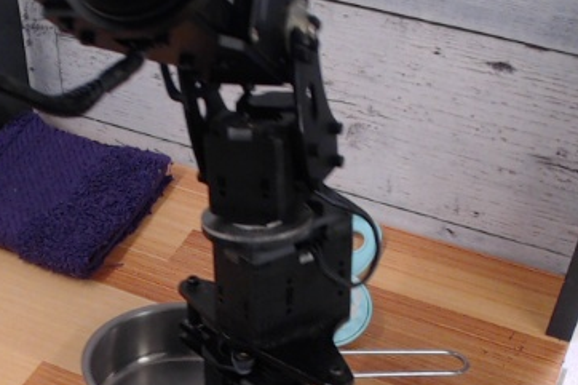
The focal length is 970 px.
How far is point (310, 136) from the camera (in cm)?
32.7
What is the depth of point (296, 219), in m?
0.34
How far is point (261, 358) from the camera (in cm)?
38.3
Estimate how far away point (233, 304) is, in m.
0.36
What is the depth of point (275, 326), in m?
0.36
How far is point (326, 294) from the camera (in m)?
0.36
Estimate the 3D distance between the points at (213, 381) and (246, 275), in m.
0.06
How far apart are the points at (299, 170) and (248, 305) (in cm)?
5.1
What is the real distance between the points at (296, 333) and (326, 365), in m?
0.03
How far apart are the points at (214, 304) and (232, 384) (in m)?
0.03
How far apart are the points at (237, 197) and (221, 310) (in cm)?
5.0
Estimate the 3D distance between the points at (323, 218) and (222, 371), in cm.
7.3
